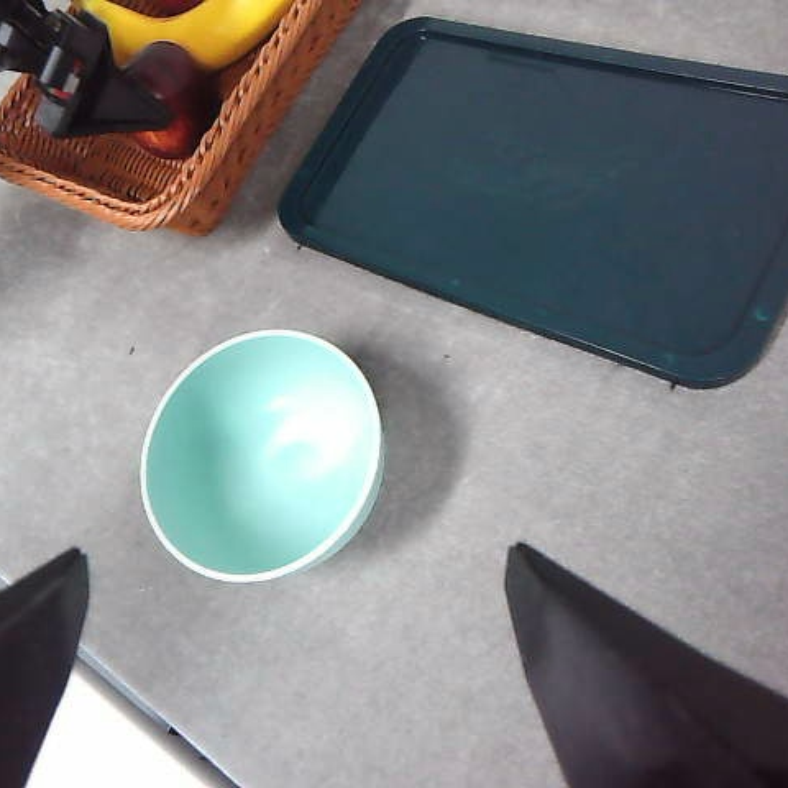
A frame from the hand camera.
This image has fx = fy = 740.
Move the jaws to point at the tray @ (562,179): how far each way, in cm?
Right 14 centimeters / up 4 centimeters.
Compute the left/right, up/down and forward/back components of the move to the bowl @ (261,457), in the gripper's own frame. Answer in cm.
Left 2 centimeters / down 10 centimeters / forward 25 centimeters.
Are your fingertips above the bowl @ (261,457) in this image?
No.
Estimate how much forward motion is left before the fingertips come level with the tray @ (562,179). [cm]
29 centimeters.
